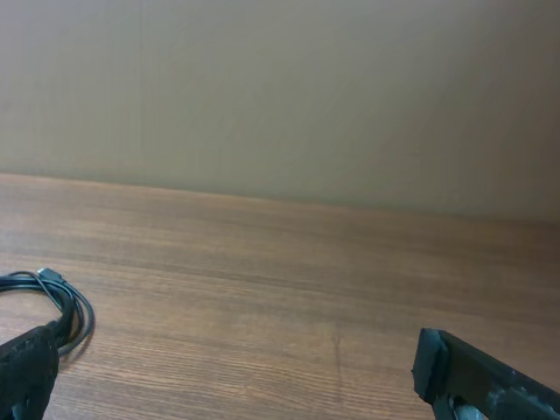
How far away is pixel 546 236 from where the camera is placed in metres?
0.62

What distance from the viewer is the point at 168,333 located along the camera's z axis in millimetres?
340

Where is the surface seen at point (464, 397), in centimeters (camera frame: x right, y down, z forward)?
(3.8, 3.9, 8.3)

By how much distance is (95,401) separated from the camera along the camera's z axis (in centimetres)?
26.8

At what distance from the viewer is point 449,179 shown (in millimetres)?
635

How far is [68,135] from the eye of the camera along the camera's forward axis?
602 millimetres

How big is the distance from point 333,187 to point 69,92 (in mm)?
454

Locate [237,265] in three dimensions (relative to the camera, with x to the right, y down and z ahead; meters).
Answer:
(-0.052, 0.066, 0.451)

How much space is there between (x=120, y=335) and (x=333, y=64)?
0.46 metres

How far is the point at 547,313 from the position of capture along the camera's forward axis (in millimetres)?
441

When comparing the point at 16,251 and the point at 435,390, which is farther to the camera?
the point at 16,251

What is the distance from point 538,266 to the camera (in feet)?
1.75

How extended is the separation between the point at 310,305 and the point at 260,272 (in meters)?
0.07

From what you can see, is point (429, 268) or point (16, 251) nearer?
point (16, 251)

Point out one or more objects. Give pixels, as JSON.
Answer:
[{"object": "cables", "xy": [85, 314]}]

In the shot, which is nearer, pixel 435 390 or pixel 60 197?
pixel 435 390

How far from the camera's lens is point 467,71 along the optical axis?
0.56 metres

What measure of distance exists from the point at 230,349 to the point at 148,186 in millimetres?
395
